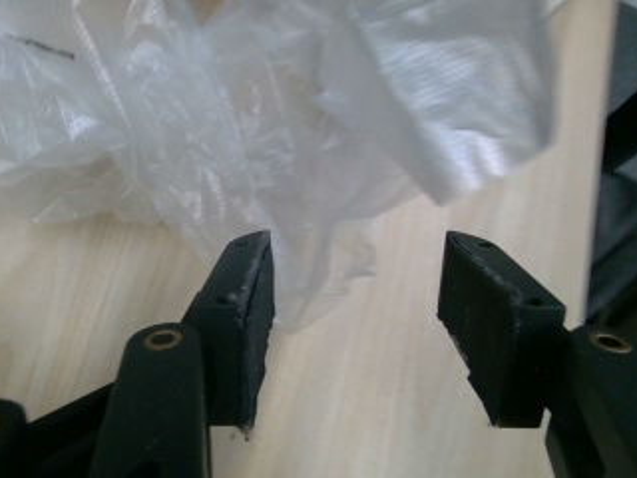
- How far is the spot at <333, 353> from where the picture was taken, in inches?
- 7.3 in
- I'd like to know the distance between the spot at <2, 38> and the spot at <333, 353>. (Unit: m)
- 0.158 m
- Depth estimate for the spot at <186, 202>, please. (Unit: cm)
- 15.9 cm
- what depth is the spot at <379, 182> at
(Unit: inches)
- 7.6 in
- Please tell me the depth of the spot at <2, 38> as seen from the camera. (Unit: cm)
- 12.7 cm
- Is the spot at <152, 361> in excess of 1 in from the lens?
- Yes
